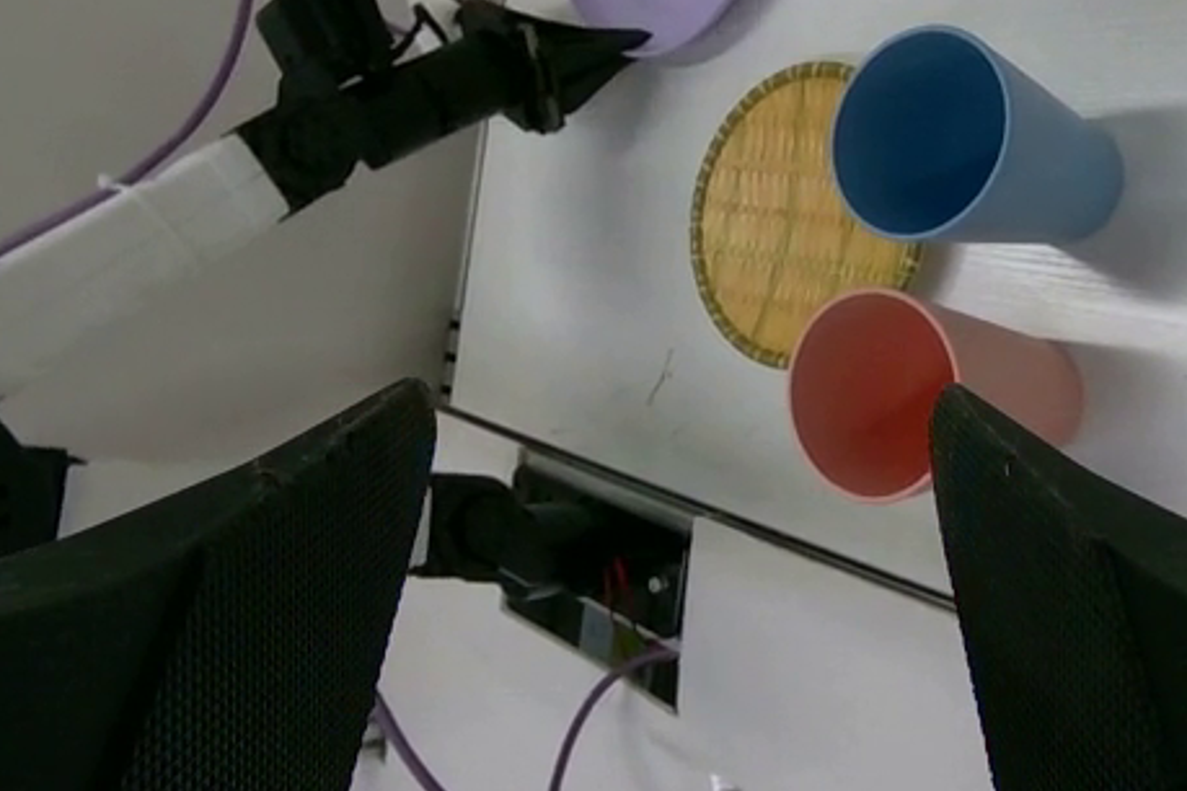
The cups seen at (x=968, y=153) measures eight centimetres across.
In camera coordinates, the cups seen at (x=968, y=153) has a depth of forty-six centimetres.
